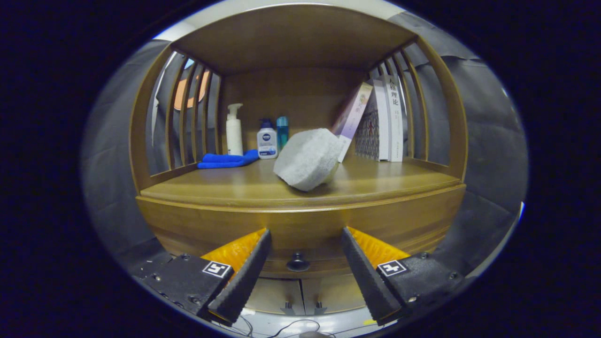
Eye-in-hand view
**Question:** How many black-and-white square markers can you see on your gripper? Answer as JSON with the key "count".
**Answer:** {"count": 2}

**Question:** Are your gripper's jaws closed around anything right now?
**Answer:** No, they're empty.

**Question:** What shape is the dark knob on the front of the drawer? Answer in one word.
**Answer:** Round

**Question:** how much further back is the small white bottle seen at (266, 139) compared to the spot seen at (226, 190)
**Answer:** Close to 27.0 centimetres.

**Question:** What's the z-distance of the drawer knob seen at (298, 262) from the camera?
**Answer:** Its depth is about 12.8 centimetres.

